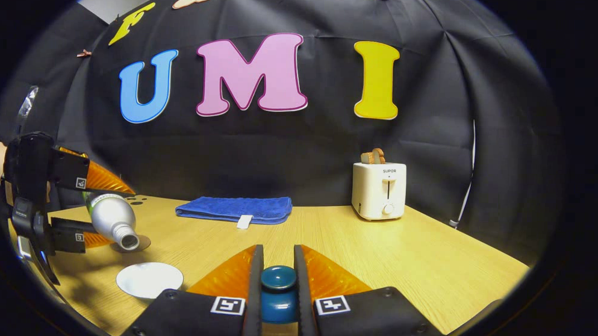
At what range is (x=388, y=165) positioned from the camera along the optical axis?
0.46m

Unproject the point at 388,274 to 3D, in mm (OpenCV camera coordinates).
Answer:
(144, 185, 233)

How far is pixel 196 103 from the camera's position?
592 millimetres

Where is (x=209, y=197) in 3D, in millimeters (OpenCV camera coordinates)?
(-351, 134, 699)

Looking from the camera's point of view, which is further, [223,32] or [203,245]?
[223,32]

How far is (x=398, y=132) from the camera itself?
23.91 inches

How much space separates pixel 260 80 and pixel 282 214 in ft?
1.61

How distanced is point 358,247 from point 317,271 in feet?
0.96

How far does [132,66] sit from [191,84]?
0.37m

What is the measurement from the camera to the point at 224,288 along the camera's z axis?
2.97 inches

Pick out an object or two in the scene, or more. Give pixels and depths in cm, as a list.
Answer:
- white toaster [379, 189]: 46.5 cm
- black backdrop [433, 93]: 52.6 cm
- brownish round disc [144, 242]: 28.6 cm
- folded blue towel [234, 208]: 58.4 cm
- teacup lid [279, 292]: 8.8 cm

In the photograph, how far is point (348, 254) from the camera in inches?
12.60

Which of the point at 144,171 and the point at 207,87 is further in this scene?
the point at 144,171

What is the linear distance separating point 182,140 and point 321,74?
1.868 feet

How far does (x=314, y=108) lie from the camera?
604 millimetres

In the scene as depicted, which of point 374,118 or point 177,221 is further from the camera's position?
point 374,118

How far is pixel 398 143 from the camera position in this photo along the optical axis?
615mm

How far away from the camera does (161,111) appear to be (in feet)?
1.88
